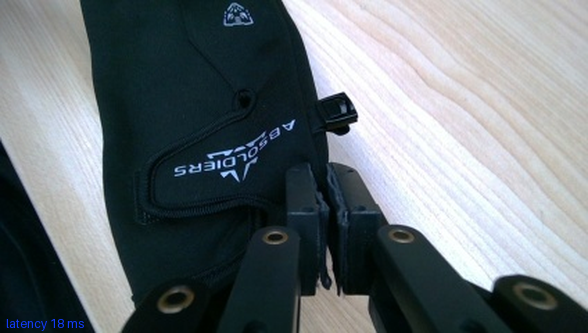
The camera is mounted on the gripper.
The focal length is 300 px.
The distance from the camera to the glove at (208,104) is 12 cm.
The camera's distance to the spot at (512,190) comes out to 17 cm.
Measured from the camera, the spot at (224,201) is 10 cm away.
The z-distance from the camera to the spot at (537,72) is 19 cm.
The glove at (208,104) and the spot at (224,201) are 4 cm apart.
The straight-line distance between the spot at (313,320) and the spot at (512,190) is 13 cm.
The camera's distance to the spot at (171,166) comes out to 11 cm.
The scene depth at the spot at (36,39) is 19 cm.
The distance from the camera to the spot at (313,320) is 15 cm.
